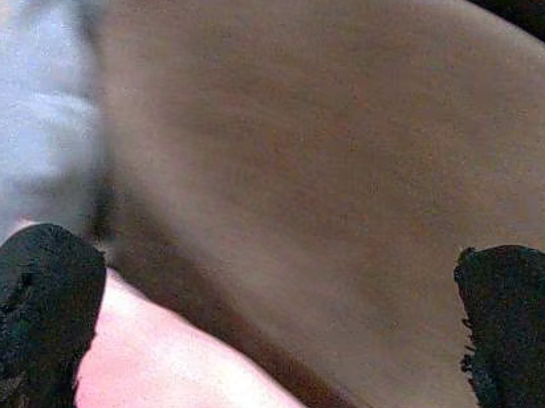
how about the point at 276,368, is it farther than 500 mm from the camera
Yes or no? No.
What distance separates the point at 399,334 from the camera? [mm] Roughly is fine. Leave out the unit. 276
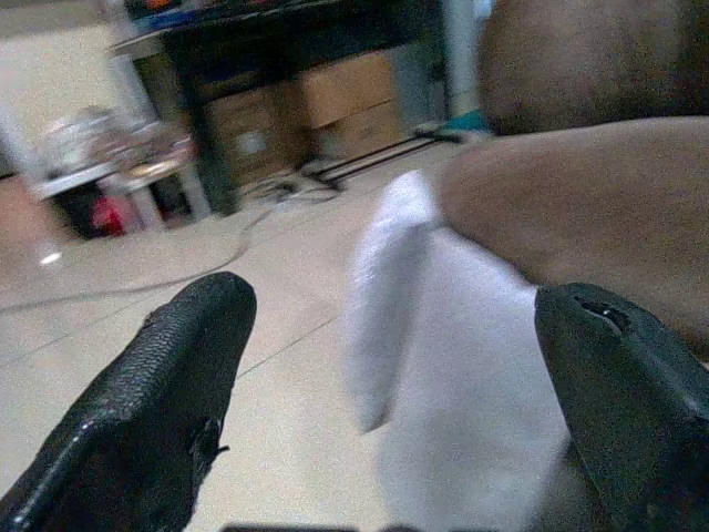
how about the point at 619,96, is it farther than 2000 mm from the camera
Yes or no? No.
What distance separates the point at 564,99 from the camera? [mm] Roughly is fine. Leave out the unit. 774
